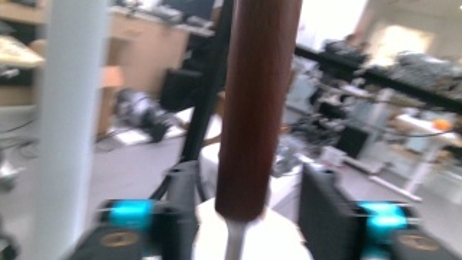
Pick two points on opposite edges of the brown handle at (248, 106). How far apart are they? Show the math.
Actual size ≈ 1.4 cm
Opposite edges: (226, 103), (282, 112)
Apparent size = √((282 - 226)² + (112 - 103)²) = 57 px
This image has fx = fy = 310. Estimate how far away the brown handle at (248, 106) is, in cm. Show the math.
Depth = focal length · actual size / apparent size = 310 · 1.4 / 57 = 7.6 cm
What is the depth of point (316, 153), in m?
3.32
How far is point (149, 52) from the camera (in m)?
2.90
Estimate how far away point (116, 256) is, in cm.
6.5
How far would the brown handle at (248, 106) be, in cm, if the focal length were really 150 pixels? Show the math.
Depth = focal length · actual size / apparent size = 150 · 1.4 / 57 = 3.7 cm
